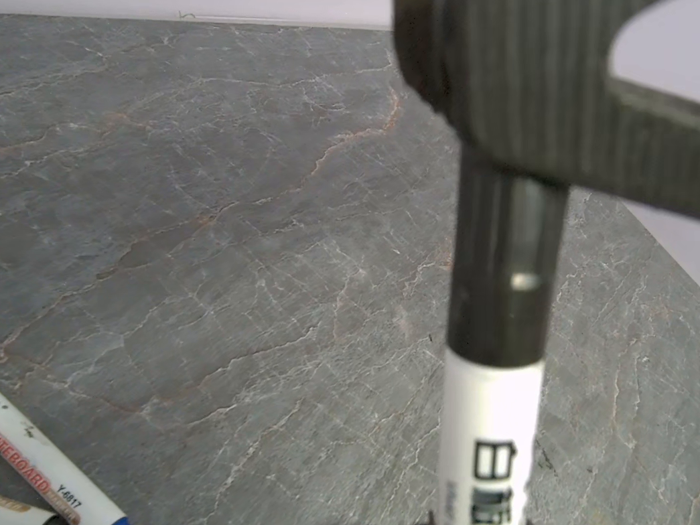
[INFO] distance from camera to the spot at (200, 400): 26 cm.
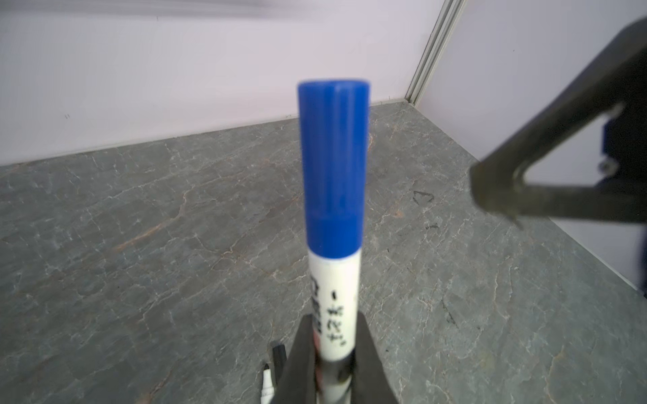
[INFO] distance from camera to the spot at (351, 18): 48 cm.
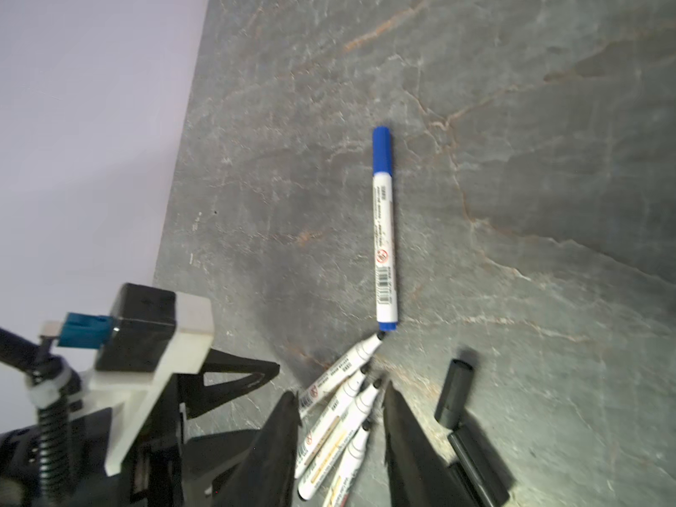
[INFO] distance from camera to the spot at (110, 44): 46 cm.
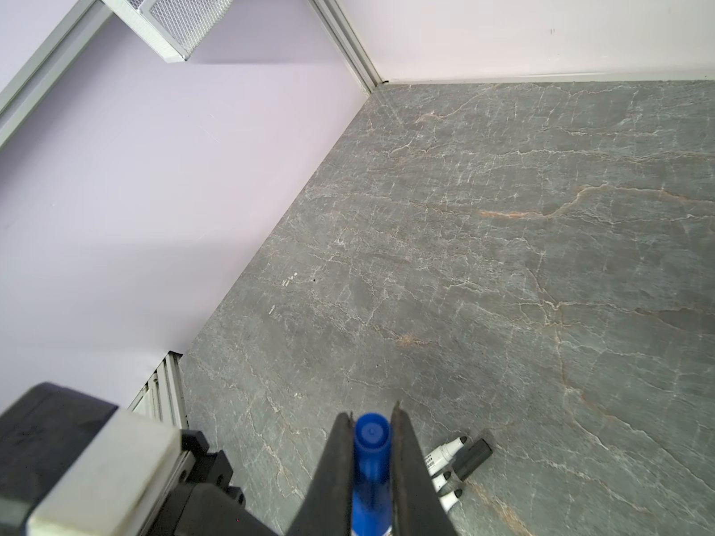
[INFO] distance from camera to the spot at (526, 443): 24 cm.
